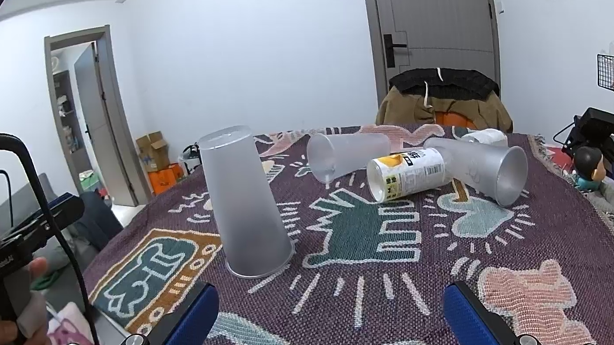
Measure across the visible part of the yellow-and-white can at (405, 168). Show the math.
Physical size ≈ 6.1 cm
Edges: (401, 151), (413, 193)
Apparent size = √((413 − 401)² + (193 − 151)²) = 44 px
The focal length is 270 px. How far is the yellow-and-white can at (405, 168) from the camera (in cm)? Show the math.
Distance = focal length × physical size / apparent size = 270 × 6.1 / 44 = 37.4 cm
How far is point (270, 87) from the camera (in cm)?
184.4
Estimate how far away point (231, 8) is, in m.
1.545
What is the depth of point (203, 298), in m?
0.090
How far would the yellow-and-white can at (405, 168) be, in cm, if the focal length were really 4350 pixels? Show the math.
Distance = focal length × physical size / apparent size = 4350 × 6.1 / 44 = 603.1 cm
